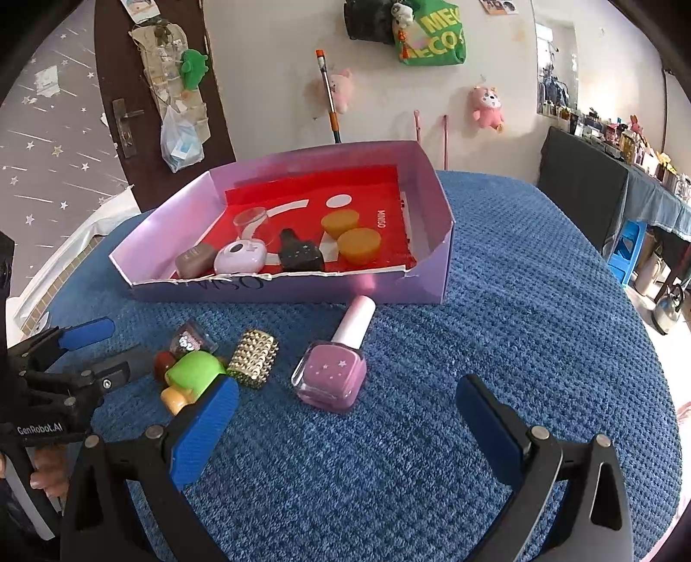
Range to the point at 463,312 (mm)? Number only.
177
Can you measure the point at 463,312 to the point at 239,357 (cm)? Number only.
15.2
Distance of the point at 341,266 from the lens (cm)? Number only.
22.8
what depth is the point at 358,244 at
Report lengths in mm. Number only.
219
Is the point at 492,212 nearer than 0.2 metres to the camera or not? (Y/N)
N
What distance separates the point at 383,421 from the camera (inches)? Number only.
5.2
